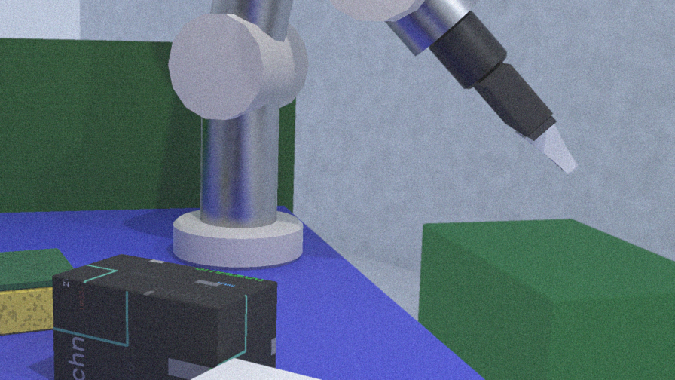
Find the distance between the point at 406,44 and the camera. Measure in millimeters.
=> 796 millimetres
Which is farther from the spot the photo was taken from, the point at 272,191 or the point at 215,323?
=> The point at 272,191
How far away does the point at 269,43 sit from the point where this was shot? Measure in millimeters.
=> 869 millimetres
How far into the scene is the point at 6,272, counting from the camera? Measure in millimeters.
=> 714 millimetres
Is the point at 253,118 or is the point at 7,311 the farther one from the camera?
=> The point at 253,118
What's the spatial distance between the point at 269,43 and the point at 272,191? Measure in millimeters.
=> 144 millimetres
